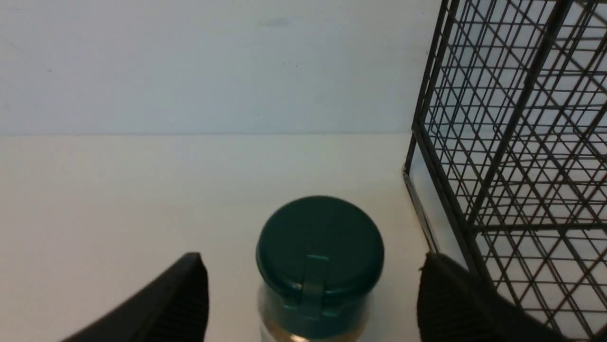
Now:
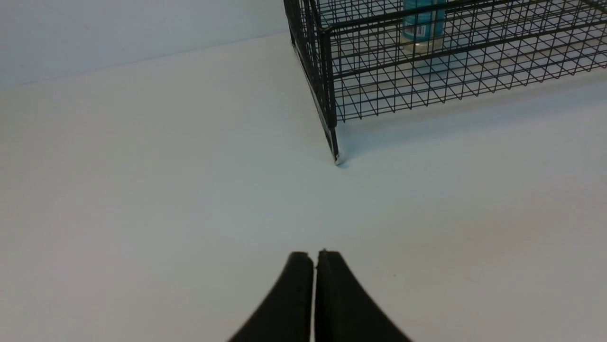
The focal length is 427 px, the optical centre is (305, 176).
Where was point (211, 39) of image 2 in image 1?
[265, 124]
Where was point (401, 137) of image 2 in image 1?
out of view
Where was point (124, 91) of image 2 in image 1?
[92, 202]
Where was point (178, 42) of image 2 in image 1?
[209, 118]
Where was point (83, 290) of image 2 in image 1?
out of view
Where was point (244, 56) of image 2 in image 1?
[316, 170]
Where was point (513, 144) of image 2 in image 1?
out of view
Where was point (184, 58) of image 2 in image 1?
[213, 146]
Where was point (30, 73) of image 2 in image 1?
out of view
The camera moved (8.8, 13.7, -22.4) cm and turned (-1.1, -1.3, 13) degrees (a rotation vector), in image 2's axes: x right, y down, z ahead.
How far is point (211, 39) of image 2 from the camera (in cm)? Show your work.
Match in image 1: (265, 124)
Lens distortion: small
Without the rotation = (265, 124) rotated by (1.1, 1.3, -13) degrees = (263, 125)
Shift in y = 125 - 39 = 86 px
Pixels from centre = 125 - 176 = -51 px
Depth = (focal length · move down - pixels from centre · move ahead) / shift = (427 · 13.7 - (-51) · (-22.4)) / 86 = (5849.9 - 1142.4) / 86 = 4707.5 / 86 = 54.7 cm
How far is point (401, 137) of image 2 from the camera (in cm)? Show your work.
Match in image 1: out of view, so can't triangulate
Depth ≈ 38.2 cm
